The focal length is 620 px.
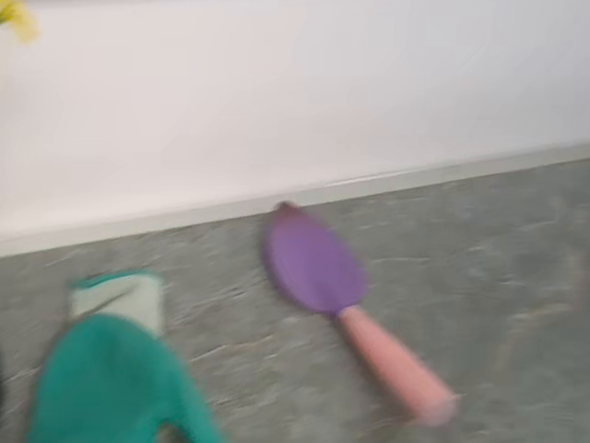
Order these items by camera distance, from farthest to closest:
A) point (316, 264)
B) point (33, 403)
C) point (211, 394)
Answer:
point (316, 264) → point (211, 394) → point (33, 403)

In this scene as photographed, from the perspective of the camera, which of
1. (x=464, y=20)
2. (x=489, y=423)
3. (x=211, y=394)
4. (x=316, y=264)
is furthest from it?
(x=464, y=20)

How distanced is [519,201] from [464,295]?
161 mm

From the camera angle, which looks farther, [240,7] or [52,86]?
[240,7]

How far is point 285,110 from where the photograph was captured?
558mm

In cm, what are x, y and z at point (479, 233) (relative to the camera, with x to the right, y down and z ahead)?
(15.2, 1.5, 62.6)

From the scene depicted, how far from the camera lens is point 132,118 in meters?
0.482

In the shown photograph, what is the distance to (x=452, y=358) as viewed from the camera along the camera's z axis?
1.634 feet

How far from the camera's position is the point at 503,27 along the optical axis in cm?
63.7

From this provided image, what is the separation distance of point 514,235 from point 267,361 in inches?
11.41

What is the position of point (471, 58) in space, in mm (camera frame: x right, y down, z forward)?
(140, -127, 639)

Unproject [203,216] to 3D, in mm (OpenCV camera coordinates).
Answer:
(-80, -4, 539)

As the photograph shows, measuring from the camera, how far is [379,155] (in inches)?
25.56

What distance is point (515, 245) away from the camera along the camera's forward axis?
62.4 cm

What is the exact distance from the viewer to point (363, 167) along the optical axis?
0.647 metres

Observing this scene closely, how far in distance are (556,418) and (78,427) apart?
330mm

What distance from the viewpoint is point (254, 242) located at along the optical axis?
0.532 metres

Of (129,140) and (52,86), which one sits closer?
(52,86)

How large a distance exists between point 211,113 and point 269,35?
0.067 metres

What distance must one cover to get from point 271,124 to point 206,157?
0.196 feet

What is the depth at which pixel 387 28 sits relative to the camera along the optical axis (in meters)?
0.566

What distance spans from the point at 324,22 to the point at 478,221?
0.742ft

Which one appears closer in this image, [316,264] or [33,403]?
[33,403]
